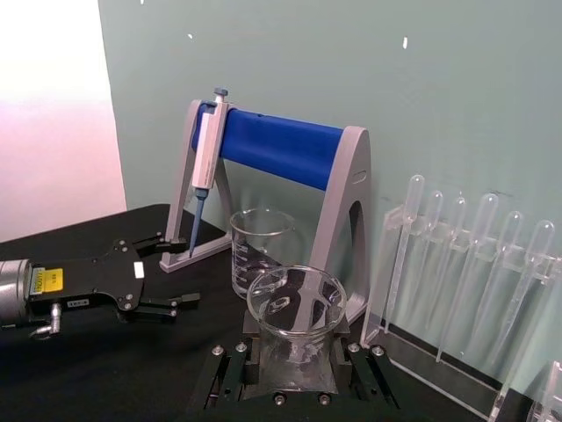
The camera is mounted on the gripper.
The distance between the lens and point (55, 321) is 30 cm.
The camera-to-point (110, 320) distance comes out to 45 cm.
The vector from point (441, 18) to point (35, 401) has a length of 56 cm.
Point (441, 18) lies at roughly 35 cm from the camera.
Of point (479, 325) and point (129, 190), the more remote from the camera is point (129, 190).
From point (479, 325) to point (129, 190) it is 93 cm.
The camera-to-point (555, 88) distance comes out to 30 cm.
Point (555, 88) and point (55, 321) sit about 48 cm from each other.
